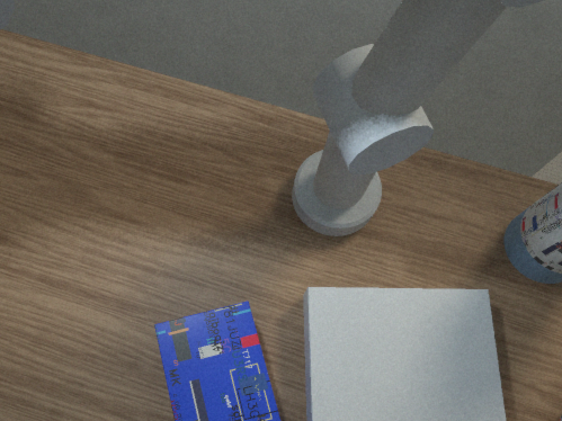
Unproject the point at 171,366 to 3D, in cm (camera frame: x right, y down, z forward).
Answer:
(-10.6, 15.2, 53.0)

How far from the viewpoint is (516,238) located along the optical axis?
64.3cm

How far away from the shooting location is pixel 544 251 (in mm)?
602

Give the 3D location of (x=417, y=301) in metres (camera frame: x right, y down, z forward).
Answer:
(0.140, 0.094, 0.593)

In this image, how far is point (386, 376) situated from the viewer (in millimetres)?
562

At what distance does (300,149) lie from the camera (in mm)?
696

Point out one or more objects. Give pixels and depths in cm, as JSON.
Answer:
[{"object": "box", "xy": [221, 395], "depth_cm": 52.5}]

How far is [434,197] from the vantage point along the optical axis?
686mm

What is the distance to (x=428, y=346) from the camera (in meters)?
0.577

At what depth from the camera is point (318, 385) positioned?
0.553 meters

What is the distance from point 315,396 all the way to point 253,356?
2.89 inches

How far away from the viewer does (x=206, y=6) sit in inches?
42.38

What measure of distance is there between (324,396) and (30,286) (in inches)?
13.54
